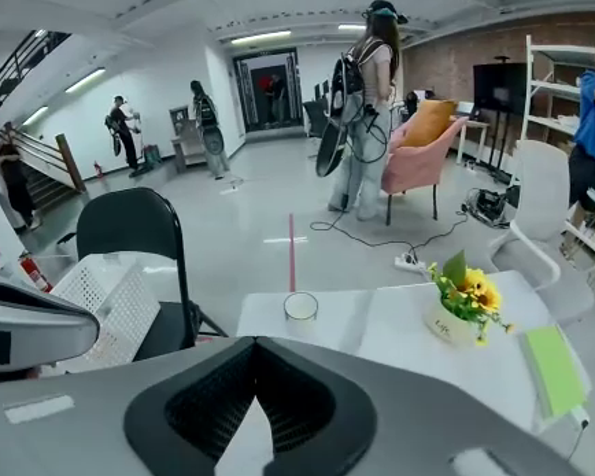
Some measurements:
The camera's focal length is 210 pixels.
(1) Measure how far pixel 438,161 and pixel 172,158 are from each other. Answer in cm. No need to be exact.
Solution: roughly 449cm
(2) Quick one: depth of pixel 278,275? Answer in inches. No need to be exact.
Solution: roughly 51in
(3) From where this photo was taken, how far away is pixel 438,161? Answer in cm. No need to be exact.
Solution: roughly 146cm
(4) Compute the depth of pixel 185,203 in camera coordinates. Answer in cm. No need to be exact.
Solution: roughly 239cm
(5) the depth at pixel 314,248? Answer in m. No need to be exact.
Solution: roughly 1.50m
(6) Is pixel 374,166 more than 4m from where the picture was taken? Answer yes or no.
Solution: no
